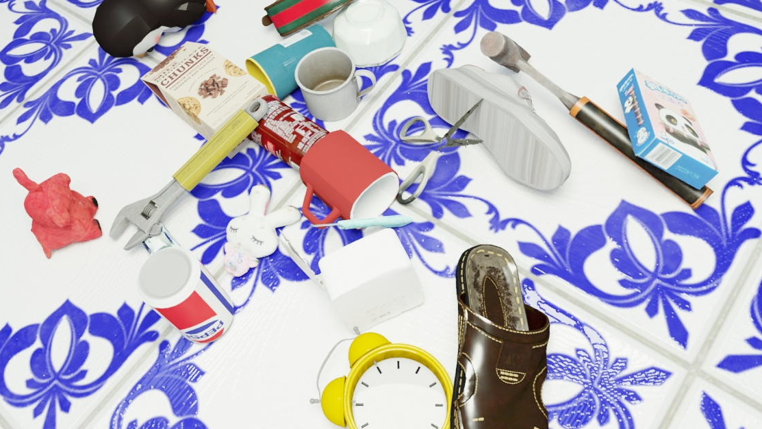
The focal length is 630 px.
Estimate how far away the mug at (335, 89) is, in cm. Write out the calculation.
Edge pixels: (301, 58), (357, 106)
True size ≈ 10.4 cm
Size in pixels = sqrt((357 - 301)^2 + (106 - 58)^2) = 74 px
Depth = focal length * true size / size in pixels = 630 * 10.4 / 74 = 88.5 cm
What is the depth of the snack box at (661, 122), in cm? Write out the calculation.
Edge pixels: (635, 69), (686, 183)
True size ≈ 14.6 cm
Size in pixels = sqrt((686 - 635)^2 + (183 - 69)^2) = 125 px
Depth = focal length * true size / size in pixels = 630 * 14.6 / 125 = 73.6 cm
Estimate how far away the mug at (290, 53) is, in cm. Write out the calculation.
Edge pixels: (321, 25), (262, 84)
True size ≈ 12.2 cm
Size in pixels = sqrt((321 - 262)^2 + (84 - 25)^2) = 83 px
Depth = focal length * true size / size in pixels = 630 * 12.2 / 83 = 92.6 cm
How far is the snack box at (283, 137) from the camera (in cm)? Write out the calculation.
Edge pixels: (262, 97), (323, 137)
True size ≈ 9.8 cm
Size in pixels = sqrt((323 - 262)^2 + (137 - 97)^2) = 73 px
Depth = focal length * true size / size in pixels = 630 * 9.8 / 73 = 84.6 cm
